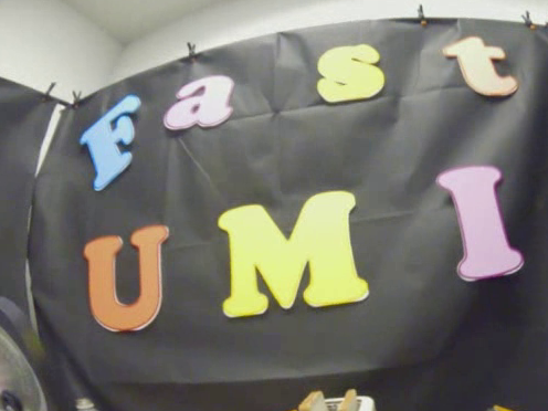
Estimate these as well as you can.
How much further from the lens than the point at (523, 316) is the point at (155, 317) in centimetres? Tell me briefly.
Around 24.6 cm deeper.

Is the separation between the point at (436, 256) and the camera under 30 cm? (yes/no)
no

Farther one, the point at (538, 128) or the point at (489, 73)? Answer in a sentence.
I think the point at (489, 73).

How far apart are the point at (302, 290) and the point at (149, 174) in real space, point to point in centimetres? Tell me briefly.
Close to 61.9 cm.

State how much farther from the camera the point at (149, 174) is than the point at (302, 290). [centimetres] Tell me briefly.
Around 24.0 cm deeper.

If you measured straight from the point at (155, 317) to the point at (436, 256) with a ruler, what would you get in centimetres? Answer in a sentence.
My estimate is 73.5 cm.

